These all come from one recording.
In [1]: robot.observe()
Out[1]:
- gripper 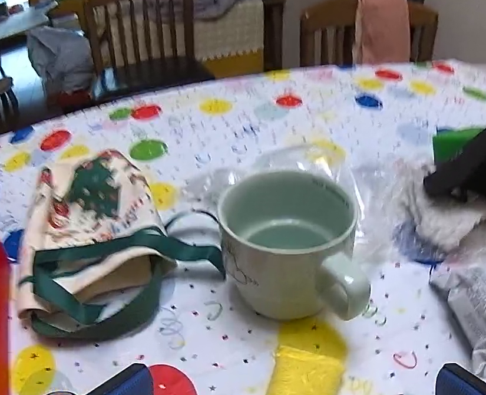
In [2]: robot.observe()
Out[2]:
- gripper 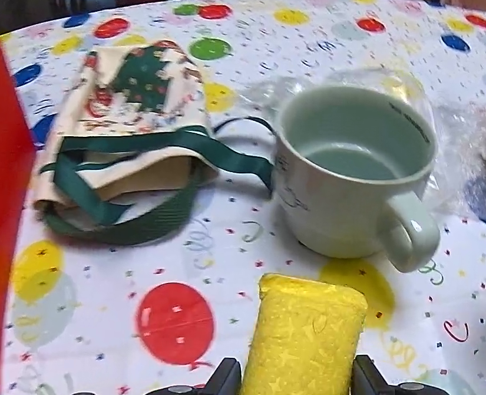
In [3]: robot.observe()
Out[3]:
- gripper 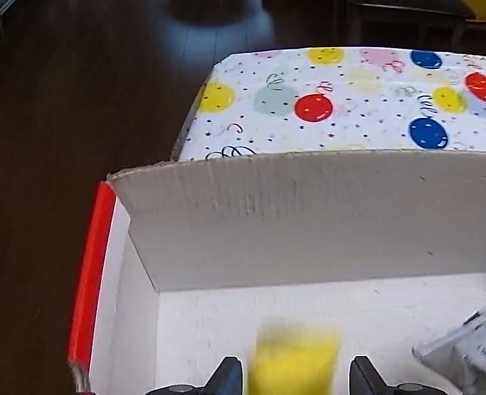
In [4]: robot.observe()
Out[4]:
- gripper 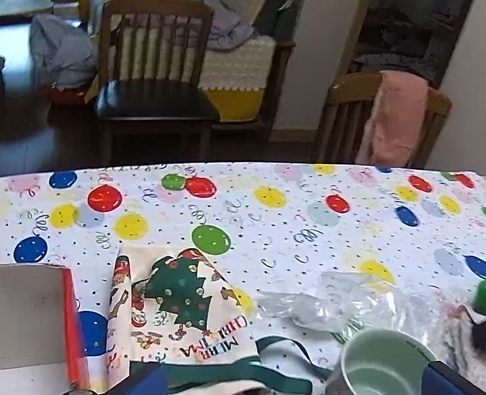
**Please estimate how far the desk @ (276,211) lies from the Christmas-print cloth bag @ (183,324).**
roughly 0.227 m

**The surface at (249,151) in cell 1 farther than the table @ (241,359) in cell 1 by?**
roughly 0.208 m

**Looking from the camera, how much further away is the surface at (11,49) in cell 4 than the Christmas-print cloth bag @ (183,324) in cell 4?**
roughly 2.765 m

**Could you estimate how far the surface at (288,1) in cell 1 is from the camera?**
roughly 2.009 m

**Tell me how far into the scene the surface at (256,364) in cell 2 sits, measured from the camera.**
roughly 0.132 m

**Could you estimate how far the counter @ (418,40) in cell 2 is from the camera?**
roughly 0.466 m

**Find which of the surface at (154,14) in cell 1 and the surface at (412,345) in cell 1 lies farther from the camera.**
the surface at (154,14) in cell 1

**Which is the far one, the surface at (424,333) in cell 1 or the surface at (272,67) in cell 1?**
the surface at (272,67) in cell 1

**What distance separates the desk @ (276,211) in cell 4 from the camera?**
roughly 0.555 m

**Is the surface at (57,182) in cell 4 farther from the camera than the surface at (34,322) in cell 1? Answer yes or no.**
yes

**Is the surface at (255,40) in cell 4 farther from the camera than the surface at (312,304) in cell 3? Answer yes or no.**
yes

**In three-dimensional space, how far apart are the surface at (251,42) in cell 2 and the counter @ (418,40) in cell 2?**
roughly 0.195 m

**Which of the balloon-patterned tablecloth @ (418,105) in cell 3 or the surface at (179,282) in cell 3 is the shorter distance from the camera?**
the surface at (179,282) in cell 3

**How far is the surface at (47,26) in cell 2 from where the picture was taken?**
roughly 0.518 m

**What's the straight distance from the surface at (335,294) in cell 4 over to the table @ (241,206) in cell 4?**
roughly 0.174 m

